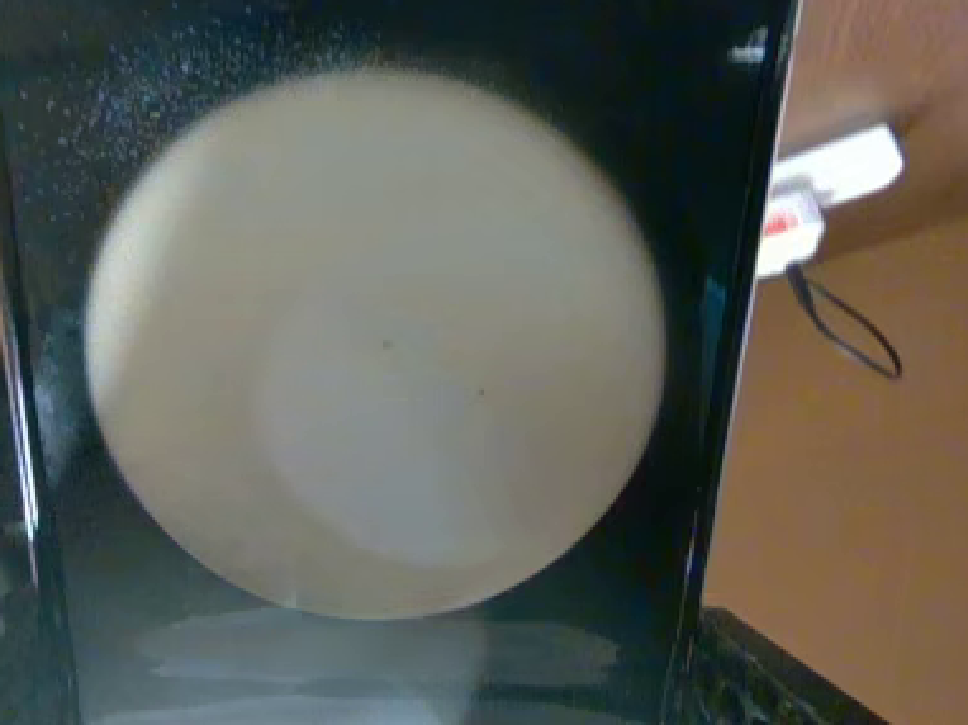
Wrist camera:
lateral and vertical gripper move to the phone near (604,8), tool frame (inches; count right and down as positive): (0.8, -2.7)
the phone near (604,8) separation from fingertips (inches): 2.8
